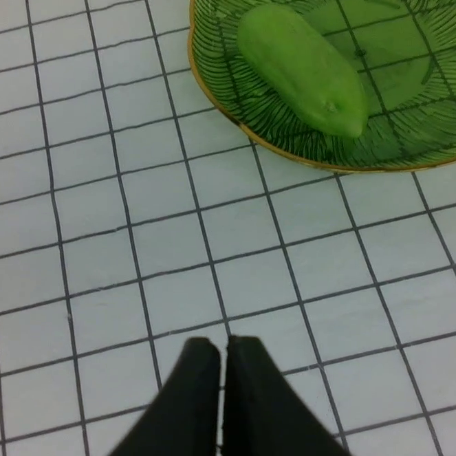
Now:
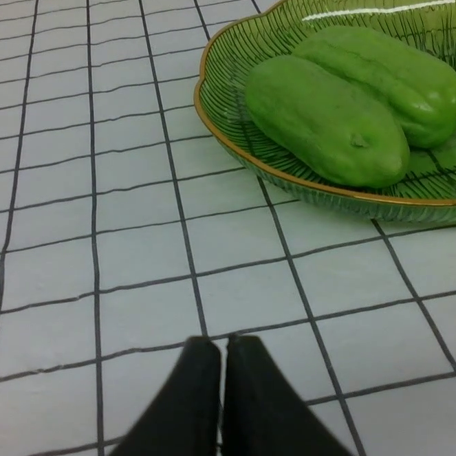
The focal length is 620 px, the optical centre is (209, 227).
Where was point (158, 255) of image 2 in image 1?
[170, 196]
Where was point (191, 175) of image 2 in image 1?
[188, 111]
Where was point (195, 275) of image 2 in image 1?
[200, 211]
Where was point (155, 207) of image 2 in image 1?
[163, 145]
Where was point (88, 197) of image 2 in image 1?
[107, 134]
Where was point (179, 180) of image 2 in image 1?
[178, 117]
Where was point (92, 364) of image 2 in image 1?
[135, 284]
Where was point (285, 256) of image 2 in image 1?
[264, 192]
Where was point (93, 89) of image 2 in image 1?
[90, 7]
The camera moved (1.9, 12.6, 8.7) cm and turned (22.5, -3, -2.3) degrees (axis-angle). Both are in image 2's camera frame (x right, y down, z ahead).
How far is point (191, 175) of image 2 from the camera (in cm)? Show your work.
In image 1: (188, 111)
Lens distortion: small
With the camera's turn undone = (188, 111) rotated by (-22.5, 3, 2.3) degrees = (221, 358)
Parallax in y = 358 - 175 = 183 px
Pixels from centre = 358 - 227 = 131 px
Depth = (focal length · move down - pixels from centre · move ahead) / parallax = (620 · 12.6 - 131 · 8.7) / 183 = (7812 - 1139.7) / 183 = 6672.3 / 183 = 36.5 cm
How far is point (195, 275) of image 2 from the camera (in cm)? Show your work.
In image 1: (200, 211)
Lens distortion: small
With the camera's turn undone = (200, 211) rotated by (-22.5, 3, 2.3) degrees = (229, 466)
Parallax in y = 466 - 275 = 191 px
Pixels from centre = 466 - 227 = 239 px
Depth = (focal length · move down - pixels from centre · move ahead) / parallax = (620 · 12.6 - 239 · 8.7) / 191 = (7812 - 2079.3) / 191 = 5732.7 / 191 = 30.0 cm
